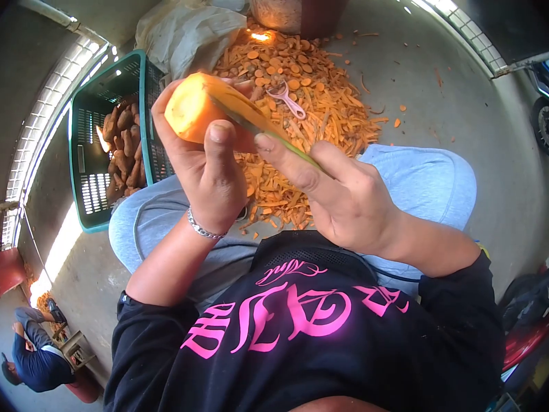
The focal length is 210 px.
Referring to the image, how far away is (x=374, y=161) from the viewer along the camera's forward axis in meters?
0.521

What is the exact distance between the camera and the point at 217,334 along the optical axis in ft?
0.622

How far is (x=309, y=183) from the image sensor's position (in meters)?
0.140

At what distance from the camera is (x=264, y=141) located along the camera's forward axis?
0.438 feet

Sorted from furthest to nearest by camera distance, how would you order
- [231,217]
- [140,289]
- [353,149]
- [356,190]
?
[353,149]
[140,289]
[231,217]
[356,190]

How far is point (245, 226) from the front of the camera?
74.3 centimetres

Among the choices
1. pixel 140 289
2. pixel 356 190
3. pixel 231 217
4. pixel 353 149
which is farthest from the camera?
pixel 353 149

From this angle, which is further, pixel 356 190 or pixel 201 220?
pixel 201 220

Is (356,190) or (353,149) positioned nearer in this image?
(356,190)

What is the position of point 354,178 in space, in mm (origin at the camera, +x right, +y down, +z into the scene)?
(62, -22, 155)

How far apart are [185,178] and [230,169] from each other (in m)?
0.037

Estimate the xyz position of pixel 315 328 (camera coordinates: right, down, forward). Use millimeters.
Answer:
(42, 121, 181)

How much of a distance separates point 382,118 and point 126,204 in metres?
0.840

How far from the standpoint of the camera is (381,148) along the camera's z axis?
0.562 m

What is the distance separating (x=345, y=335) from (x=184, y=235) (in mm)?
189

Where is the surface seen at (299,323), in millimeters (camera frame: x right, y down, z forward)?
(24, 112, 179)

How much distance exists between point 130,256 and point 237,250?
198 millimetres

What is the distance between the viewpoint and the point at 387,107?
67.8 centimetres

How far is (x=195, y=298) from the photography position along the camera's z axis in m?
0.317

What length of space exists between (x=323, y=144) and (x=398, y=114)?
76.1 centimetres

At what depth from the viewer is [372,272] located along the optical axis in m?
0.315
